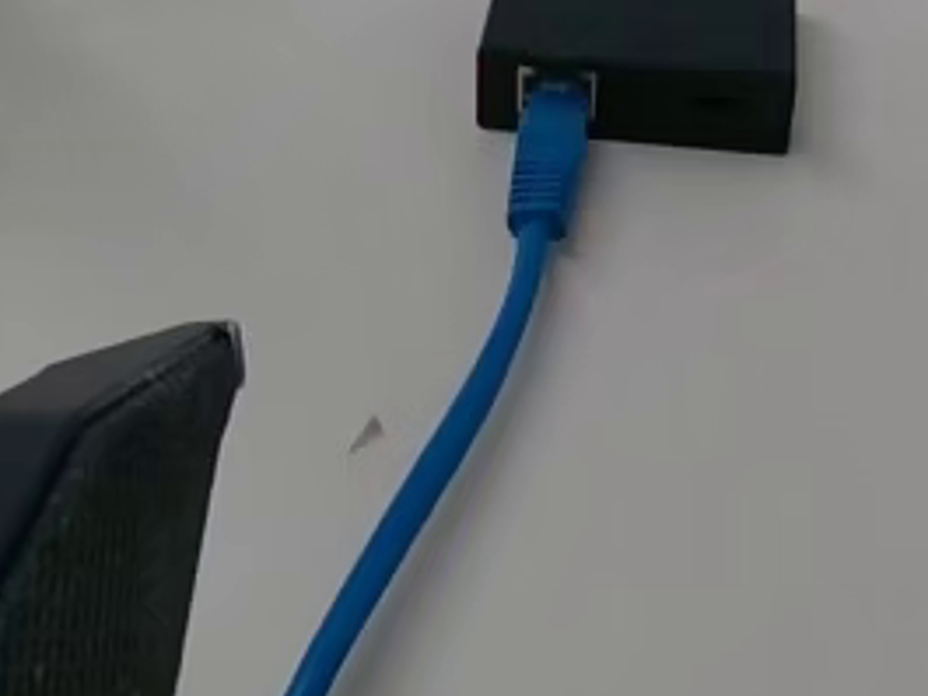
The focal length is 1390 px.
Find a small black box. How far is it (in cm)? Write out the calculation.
Position in the image: (677, 19)
Endpoints: (487, 20), (791, 45)
Apparent span = √((791 − 487)² + (45 − 20)²) = 305 px
Actual span ≈ 5.5 cm
Depth = focal length × actual span / apparent span = 1390 × 5.5 / 305 = 25.1 cm
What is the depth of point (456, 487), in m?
0.20
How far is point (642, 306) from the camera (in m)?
0.23
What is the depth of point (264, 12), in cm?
28.1
